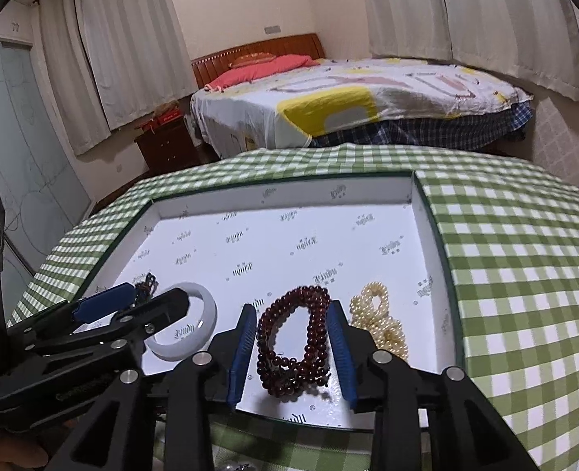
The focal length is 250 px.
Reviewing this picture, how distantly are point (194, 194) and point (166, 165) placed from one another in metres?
2.013

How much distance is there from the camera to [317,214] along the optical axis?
0.822 ft

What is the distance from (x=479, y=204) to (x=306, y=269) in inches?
7.90

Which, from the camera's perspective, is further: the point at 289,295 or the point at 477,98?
the point at 477,98

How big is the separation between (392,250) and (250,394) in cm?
15.2

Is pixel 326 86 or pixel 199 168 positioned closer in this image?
pixel 199 168

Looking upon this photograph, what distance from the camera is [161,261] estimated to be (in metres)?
0.255

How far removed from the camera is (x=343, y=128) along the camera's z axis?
1.592ft

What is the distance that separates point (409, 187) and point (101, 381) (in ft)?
0.888

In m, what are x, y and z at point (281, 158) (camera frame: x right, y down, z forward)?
(-0.014, -0.132, 0.417)

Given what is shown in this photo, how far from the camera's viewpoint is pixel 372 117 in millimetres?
488

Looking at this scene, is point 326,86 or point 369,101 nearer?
point 369,101

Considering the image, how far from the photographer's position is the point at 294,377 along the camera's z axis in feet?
0.410

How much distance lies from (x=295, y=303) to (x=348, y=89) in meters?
0.487

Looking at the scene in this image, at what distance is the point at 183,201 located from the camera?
30.5 centimetres

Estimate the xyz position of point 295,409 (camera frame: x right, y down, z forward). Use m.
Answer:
(0.004, 0.099, 0.118)

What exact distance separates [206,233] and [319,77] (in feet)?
2.453

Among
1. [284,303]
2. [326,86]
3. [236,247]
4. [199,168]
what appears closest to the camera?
[284,303]

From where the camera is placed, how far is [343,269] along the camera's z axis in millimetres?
191

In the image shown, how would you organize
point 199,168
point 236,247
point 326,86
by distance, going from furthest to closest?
point 326,86 → point 199,168 → point 236,247

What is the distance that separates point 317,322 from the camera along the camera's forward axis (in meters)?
0.151

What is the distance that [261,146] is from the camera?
57.4cm

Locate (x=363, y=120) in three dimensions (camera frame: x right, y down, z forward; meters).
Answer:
(0.161, -0.251, 0.488)
